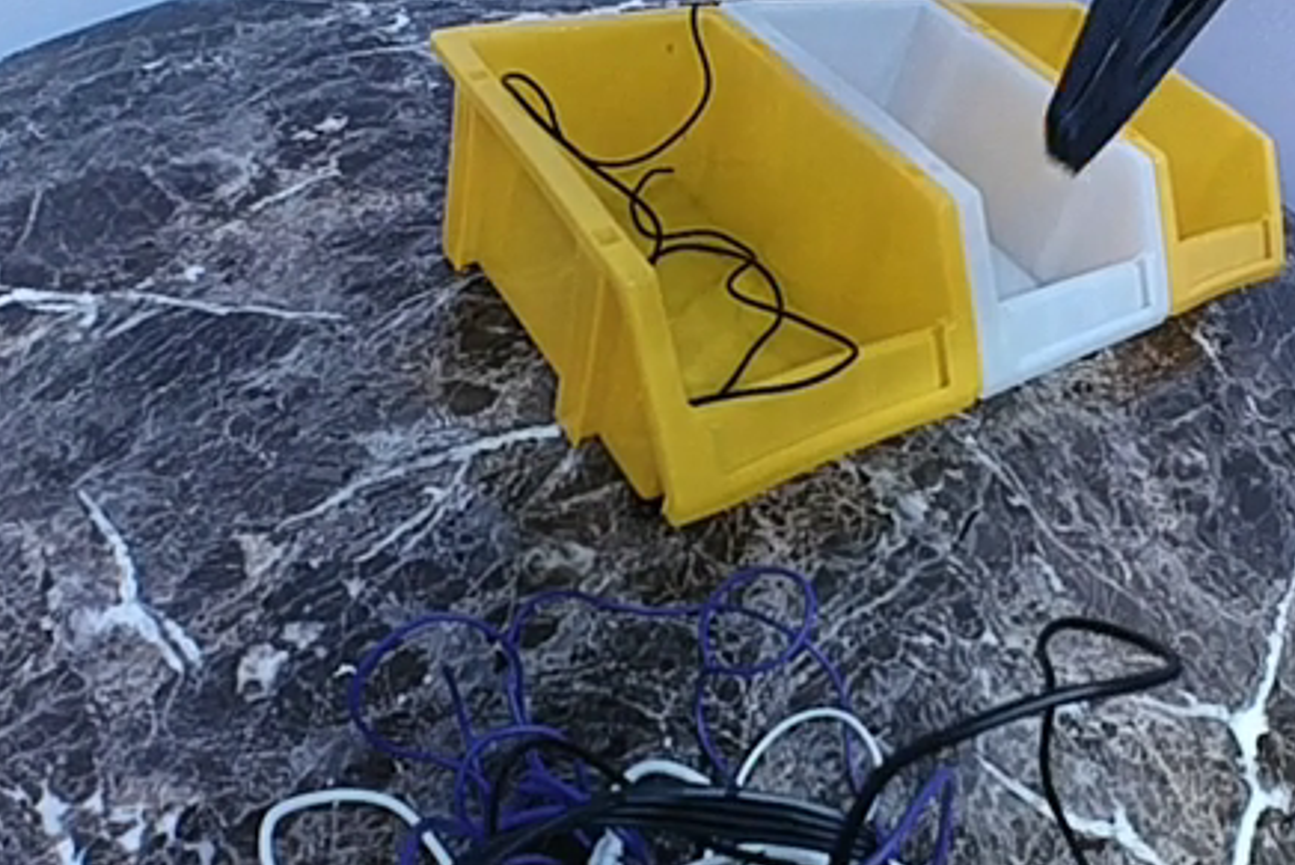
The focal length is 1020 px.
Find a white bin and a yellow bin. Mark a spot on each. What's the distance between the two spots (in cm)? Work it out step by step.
White bin: at (1061, 248), depth ≈ 41.9 cm
Yellow bin: at (859, 239), depth ≈ 33.9 cm
Difference across the image ≈ 9.2 cm
Depth difference = 41.9 - 33.9 = 8.0 cm
Total distance = sqrt(difference across the image^2 + depth difference^2) = sqrt(9.2^2 + 8.0^2) = 12.2 cm
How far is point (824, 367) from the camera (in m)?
0.296
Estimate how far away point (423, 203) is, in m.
0.366
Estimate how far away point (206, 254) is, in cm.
31.7
